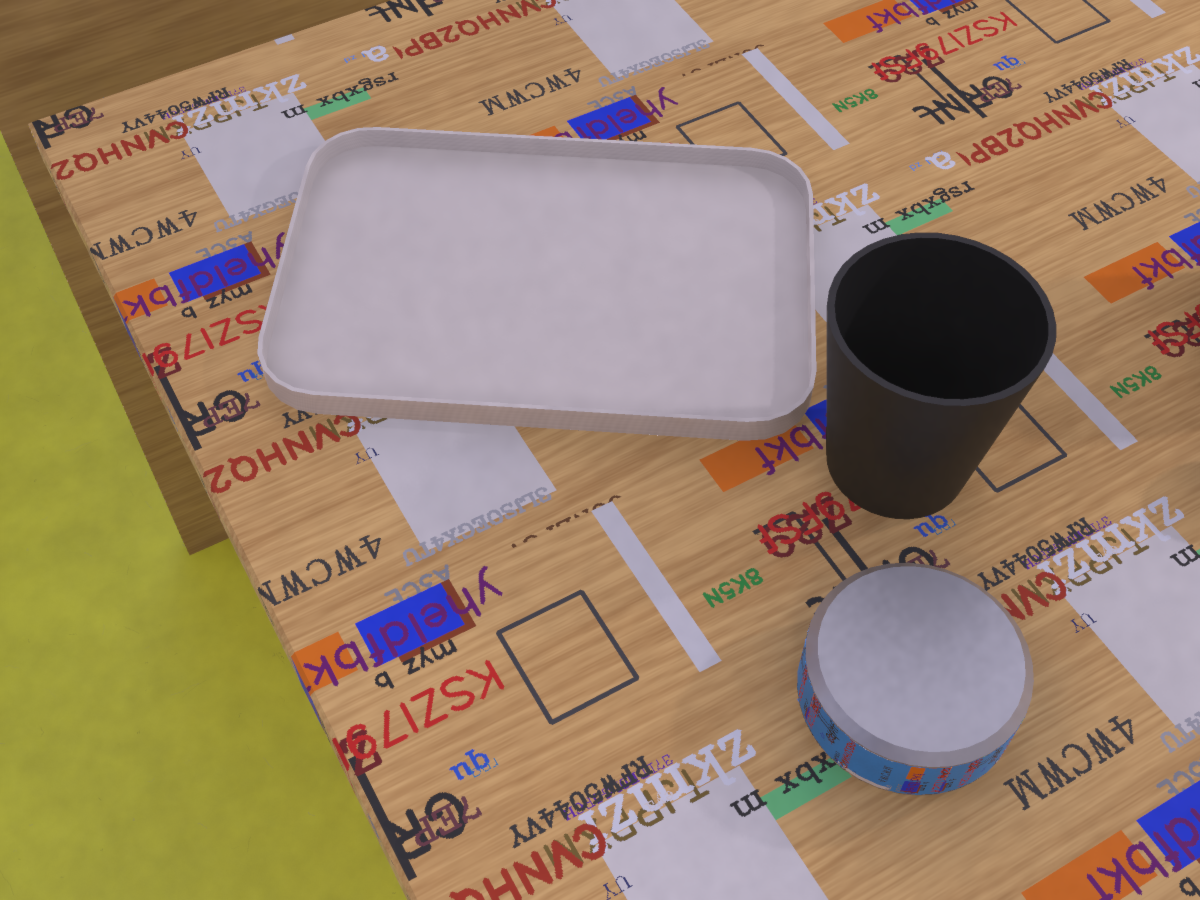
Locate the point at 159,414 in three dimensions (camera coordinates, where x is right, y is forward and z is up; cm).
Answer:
(-40.4, 129.7, 3.3)

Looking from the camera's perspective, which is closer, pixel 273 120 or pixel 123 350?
pixel 273 120

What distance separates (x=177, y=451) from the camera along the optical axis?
4.420 ft

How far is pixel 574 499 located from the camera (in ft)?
1.999

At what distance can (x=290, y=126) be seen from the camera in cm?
74.3

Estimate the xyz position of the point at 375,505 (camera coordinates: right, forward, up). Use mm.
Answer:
(-96, 607, -24)

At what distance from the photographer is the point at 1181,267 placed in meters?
0.690

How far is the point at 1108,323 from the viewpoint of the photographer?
0.669m

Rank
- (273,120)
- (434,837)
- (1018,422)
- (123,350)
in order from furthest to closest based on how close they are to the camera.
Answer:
(123,350) → (273,120) → (1018,422) → (434,837)

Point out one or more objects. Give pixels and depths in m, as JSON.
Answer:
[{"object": "can", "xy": [914, 678], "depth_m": 0.523}, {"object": "cup", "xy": [930, 346], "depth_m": 0.606}]

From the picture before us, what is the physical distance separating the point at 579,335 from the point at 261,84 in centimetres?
24.7

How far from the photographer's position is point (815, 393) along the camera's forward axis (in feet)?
2.111

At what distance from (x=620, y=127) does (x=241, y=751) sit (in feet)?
2.748

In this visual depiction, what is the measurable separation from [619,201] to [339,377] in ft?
0.560

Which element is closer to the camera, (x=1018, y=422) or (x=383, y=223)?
(x=1018, y=422)

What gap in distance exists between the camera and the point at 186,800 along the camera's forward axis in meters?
1.323

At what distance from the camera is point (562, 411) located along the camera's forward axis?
24.41 inches
